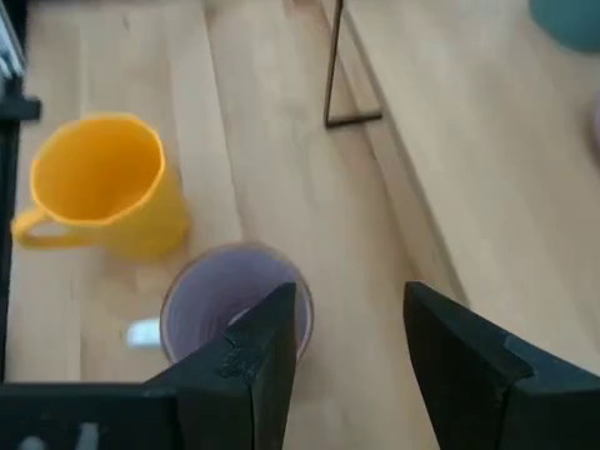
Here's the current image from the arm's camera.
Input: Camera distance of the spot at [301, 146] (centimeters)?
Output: I'd estimate 39.5 centimeters.
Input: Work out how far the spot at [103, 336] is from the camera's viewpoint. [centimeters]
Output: 32.3 centimeters from the camera.
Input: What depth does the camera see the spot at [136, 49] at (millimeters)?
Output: It's 449 millimeters away.
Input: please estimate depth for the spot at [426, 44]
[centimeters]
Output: Its depth is about 25.2 centimeters.
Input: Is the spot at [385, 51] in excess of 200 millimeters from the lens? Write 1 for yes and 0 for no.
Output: 1
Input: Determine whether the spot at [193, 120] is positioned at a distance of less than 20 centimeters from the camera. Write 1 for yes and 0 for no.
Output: 0
